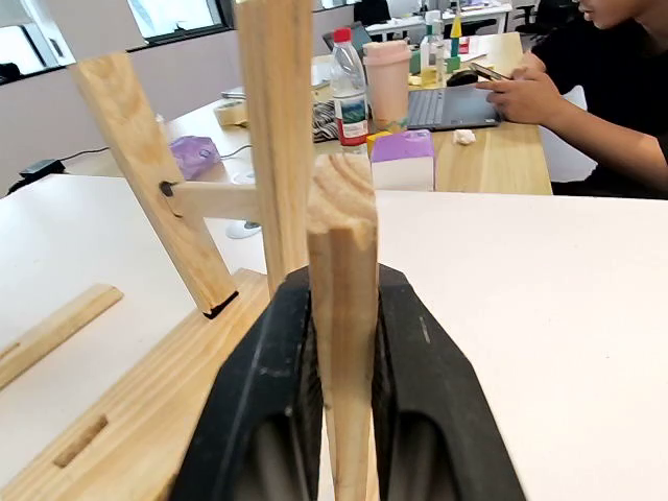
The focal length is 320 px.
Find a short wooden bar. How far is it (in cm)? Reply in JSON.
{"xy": [341, 312], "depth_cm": 6.6}
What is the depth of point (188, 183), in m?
0.258
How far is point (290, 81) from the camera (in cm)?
14.6
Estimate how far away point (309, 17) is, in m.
0.139
